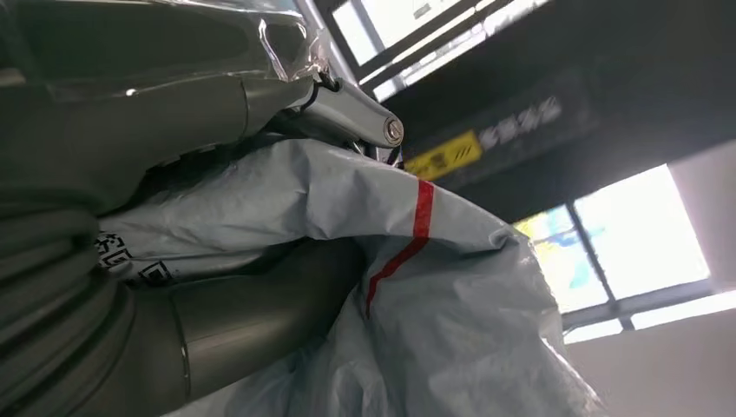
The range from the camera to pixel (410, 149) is 31 centimeters.
